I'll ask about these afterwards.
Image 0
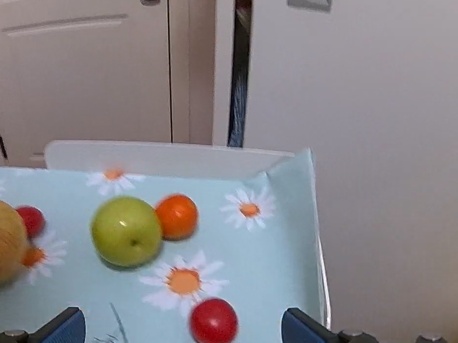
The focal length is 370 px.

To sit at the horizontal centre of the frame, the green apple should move right.
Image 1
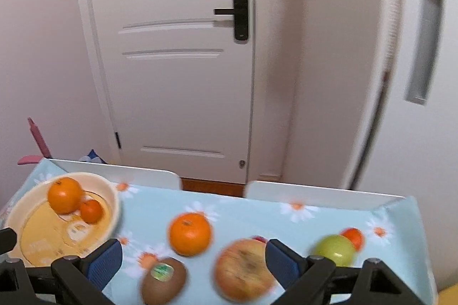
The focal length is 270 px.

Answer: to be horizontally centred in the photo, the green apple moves left.
